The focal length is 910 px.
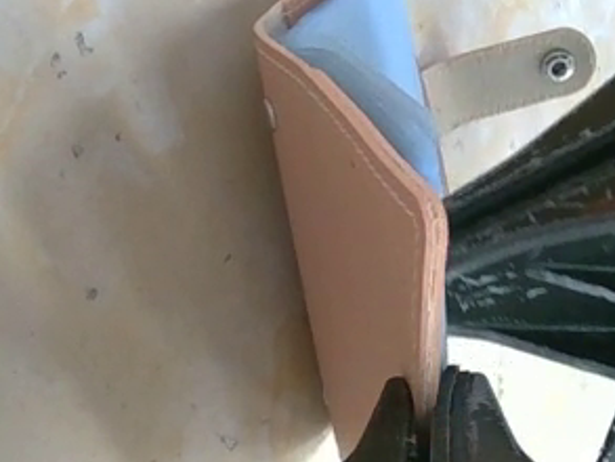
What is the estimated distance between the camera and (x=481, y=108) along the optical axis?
26.0cm

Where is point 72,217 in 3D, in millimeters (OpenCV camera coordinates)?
(-41, -2, 171)

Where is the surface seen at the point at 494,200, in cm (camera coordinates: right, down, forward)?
(3.9, -0.6, 18.5)

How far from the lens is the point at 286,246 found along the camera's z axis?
8.56 inches

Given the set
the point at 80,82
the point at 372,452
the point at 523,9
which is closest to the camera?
the point at 372,452

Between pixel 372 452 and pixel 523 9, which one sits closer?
pixel 372 452

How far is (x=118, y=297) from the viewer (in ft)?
0.587

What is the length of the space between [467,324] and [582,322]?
0.085 feet

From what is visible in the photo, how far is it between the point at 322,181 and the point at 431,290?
0.051m

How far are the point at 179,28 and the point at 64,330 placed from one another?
0.065 m

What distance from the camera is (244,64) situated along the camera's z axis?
0.677 ft

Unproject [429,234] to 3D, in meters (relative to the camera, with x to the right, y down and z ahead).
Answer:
(0.017, 0.000, 0.125)

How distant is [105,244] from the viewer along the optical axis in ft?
0.580

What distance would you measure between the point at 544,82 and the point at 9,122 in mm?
145

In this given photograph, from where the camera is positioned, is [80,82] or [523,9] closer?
[80,82]

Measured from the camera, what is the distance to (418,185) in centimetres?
12.8

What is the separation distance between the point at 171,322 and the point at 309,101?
0.180 ft

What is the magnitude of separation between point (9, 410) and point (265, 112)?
0.281 feet

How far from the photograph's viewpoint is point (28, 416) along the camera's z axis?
0.164m

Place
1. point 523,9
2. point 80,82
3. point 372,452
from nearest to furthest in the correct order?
point 372,452 < point 80,82 < point 523,9

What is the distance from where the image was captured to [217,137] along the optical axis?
0.199 m

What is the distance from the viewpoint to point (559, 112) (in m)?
0.340
